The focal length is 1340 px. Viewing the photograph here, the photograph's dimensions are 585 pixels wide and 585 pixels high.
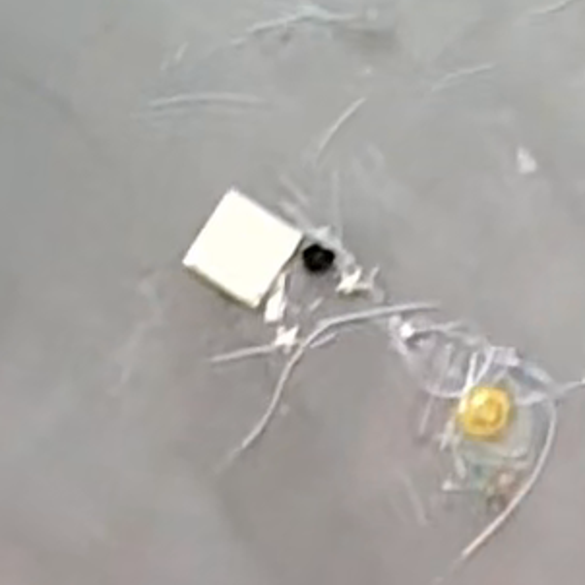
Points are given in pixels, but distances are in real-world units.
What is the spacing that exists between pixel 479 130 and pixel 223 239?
0.110 m

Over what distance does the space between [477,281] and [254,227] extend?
9.1cm

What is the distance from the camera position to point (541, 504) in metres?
0.538

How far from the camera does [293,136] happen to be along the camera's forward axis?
21.01 inches

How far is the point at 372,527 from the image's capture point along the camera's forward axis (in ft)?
1.763

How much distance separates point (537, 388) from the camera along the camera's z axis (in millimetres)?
535

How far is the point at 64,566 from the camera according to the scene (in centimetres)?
53.3

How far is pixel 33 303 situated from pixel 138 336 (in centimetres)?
4.5

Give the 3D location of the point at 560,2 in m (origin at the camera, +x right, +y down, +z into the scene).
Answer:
(0.107, -0.116, 0.536)

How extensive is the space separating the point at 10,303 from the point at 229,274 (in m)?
0.090

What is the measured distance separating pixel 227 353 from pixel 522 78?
0.526 feet

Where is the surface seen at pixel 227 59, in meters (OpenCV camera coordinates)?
(-0.026, -0.093, 0.532)

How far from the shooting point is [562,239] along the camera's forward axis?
536mm

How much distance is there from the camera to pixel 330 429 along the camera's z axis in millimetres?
536

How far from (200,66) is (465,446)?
18.4 cm

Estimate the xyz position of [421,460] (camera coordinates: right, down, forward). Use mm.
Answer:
(51, 66, 536)

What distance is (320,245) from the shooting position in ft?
1.740

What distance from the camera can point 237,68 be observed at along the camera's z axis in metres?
0.533
